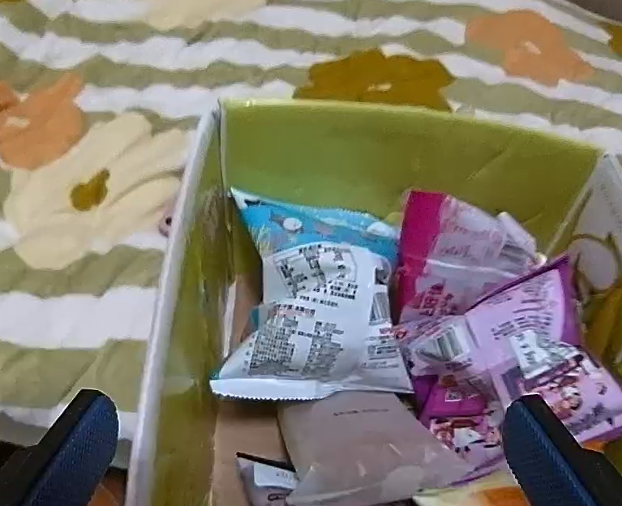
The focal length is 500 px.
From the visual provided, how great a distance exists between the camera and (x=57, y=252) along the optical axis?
53.8 centimetres

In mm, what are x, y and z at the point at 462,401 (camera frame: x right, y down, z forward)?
(83, 81, 256)

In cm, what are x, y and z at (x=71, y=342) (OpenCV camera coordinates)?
(-24.8, 9.2, 47.2)

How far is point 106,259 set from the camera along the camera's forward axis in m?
0.540

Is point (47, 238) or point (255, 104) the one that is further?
point (47, 238)

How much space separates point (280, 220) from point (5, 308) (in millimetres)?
395

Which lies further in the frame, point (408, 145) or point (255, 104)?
point (408, 145)

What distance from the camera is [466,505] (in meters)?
0.207

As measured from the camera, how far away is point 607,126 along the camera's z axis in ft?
2.636

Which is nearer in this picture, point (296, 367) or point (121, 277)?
point (296, 367)

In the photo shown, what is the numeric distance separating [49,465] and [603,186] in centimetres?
32.5

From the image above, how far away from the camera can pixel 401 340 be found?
281 millimetres

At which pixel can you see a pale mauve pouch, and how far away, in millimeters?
[362, 454], 210 millimeters

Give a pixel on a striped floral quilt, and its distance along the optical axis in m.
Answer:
(151,32), 0.790 m

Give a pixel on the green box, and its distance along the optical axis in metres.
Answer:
[394,146], 0.287 metres

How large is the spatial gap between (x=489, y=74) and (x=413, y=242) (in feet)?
2.239

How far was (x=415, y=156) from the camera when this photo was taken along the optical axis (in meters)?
0.294

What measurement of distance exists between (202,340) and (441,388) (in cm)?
13.4

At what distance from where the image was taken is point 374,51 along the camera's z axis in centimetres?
81.1

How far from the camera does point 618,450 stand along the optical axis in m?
0.235
